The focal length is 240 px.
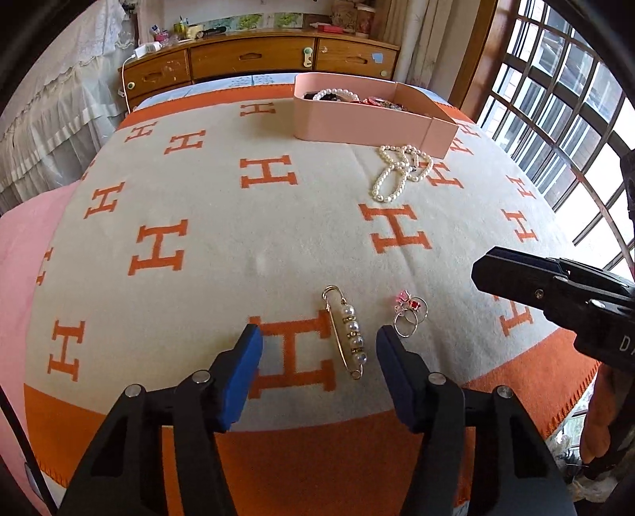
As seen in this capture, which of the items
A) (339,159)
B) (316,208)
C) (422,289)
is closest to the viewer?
(422,289)

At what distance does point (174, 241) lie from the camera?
150 mm

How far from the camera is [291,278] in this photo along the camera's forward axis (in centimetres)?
14.4

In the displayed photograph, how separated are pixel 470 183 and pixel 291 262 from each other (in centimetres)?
22.0

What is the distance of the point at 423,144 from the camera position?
224mm

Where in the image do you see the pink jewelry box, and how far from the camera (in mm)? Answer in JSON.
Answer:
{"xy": [369, 119], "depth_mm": 203}

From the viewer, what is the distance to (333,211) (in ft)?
0.57

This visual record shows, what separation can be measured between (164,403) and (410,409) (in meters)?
0.09

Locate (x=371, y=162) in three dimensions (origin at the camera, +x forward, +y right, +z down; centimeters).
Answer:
(21.3, 5.2, -10.2)

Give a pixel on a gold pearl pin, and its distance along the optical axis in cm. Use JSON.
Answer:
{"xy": [348, 332], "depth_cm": 12.9}

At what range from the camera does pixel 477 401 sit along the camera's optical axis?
0.207 feet

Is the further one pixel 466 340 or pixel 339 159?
pixel 339 159

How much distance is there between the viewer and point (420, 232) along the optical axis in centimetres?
17.2

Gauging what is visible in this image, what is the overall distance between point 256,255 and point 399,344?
0.10 metres

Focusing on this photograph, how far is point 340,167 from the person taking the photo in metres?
0.20

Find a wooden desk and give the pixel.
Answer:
(258, 60)

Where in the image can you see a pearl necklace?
[401,171]

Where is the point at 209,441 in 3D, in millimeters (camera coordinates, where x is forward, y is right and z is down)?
(50, -29, 47)

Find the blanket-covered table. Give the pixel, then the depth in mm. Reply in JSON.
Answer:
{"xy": [238, 222], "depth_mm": 162}

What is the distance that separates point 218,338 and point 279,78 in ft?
1.51

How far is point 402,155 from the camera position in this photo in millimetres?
222

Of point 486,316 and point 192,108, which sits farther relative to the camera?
point 192,108
